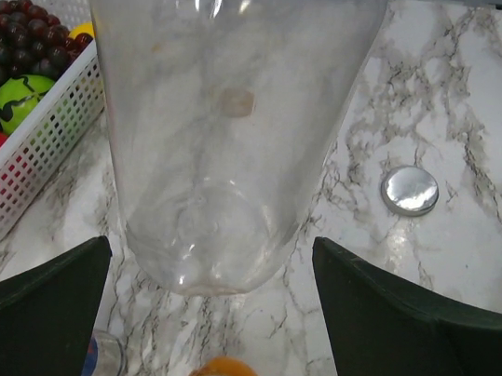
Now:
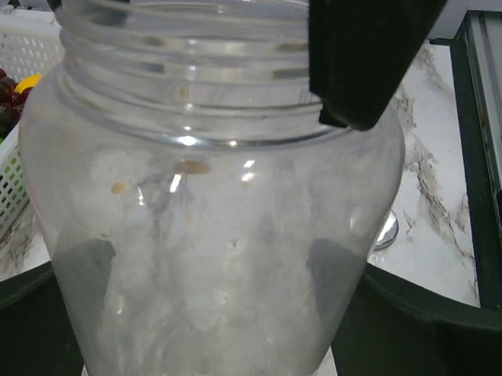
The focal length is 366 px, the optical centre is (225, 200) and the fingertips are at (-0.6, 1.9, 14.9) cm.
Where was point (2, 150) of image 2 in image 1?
[56, 88]
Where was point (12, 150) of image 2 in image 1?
[65, 90]
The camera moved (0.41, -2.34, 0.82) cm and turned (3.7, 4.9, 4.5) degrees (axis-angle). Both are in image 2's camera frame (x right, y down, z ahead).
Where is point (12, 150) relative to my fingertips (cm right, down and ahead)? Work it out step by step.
Match in image 1: (65, 90)
Lens distortion: small
Corrected for the turn = (65, 90) rotated by (-3.7, -4.9, -4.5) degrees = (22, 126)
Shift in y = 126 - 150 = -24 px
Pixels from centre = 126 - 200 = -74 px
Depth = (focal length * move down - pixels from centre * move ahead) / shift = (366 * (-2.34) - (-74) * 0.82) / (-24) = (-856.44 - (-60.68)) / (-24) = -795.76 / (-24) = 33.2 cm
Right of the camera ~ -19.5 cm
Down from the camera ~ -4.6 cm
Offset = (right, down, depth) - fingertips = (-19.5, -4.6, 33.2) - (-0.6, 1.9, 14.9) = (-18.9, -6.5, 18.3) cm
Would the fingertips close on that exact spot? no
